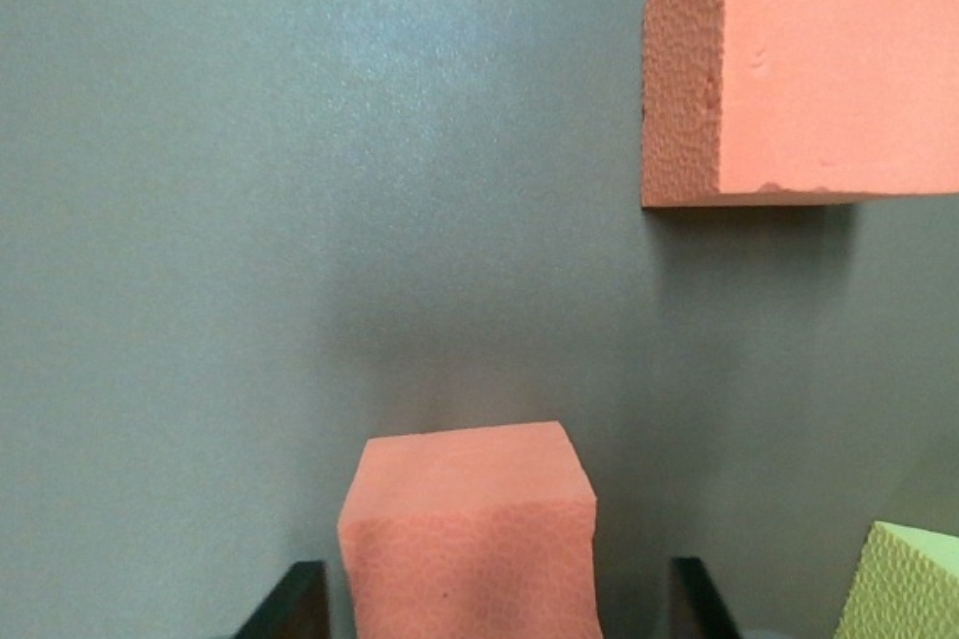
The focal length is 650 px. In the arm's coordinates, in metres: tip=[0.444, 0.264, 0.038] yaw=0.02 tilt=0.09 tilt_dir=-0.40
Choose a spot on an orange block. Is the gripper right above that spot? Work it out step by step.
Orange block: pixel (476, 584)
Where the gripper would land: (499, 574)
Error right in the image ≈ -0.005 m
Error up in the image ≈ 0.009 m
Image right, in the arm's axes = (cos(yaw), sin(yaw)) = (cos(0.02), sin(0.02)) = (1.000, 0.020)
Image up, in the arm's axes = (-sin(yaw), cos(yaw)) = (-0.020, 1.000)
Move = error right * image right + error up * image up = -0.005 * (1.000, 0.020) + 0.009 * (-0.020, 1.000) = (-0.005, 0.009) m
Goal = tip + move = (0.444, 0.264) + (-0.005, 0.009) = (0.439, 0.273) m
Length of the move = sqrt((-0.005)^2 + 0.009^2) = 0.010 m
Lined up (within 0.02 m)? 0.010 < 0.02, so yes
